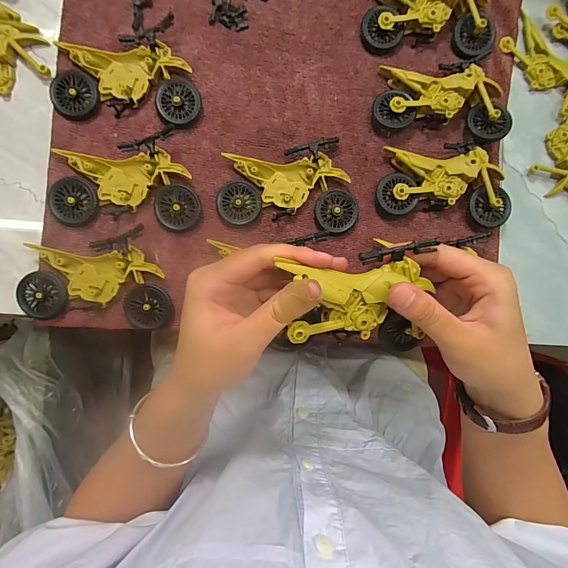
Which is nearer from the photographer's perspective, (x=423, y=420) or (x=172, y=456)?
(x=172, y=456)

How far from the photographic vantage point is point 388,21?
285 millimetres

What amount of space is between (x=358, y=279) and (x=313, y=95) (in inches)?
7.65

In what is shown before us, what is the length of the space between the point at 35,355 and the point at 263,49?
392mm

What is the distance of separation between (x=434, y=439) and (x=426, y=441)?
1.5 cm

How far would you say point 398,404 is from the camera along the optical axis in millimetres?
401

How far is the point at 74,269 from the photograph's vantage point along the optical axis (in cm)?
27.6

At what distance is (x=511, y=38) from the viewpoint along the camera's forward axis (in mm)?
306

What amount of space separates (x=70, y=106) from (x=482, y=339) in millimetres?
351

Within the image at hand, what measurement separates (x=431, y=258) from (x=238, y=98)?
0.215 meters

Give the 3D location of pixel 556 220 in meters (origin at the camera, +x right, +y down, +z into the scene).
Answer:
(0.258, -0.060, 0.304)

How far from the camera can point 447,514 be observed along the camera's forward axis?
0.717ft

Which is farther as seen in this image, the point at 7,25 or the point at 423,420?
the point at 423,420

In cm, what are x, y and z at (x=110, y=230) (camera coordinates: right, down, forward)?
(-14.5, -4.5, 28.5)

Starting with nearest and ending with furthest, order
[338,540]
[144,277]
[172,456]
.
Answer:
1. [338,540]
2. [172,456]
3. [144,277]

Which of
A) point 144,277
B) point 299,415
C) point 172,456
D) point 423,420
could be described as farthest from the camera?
point 423,420

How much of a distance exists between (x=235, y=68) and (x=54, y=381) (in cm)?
38.5

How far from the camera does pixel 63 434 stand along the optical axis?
0.407 m

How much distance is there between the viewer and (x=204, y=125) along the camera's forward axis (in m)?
0.292

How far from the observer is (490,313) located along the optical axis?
19.0cm

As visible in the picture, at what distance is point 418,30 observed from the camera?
0.291 meters

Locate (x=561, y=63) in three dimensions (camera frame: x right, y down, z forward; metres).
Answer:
(0.256, -0.203, 0.301)

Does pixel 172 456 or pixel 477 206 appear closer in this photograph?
pixel 172 456
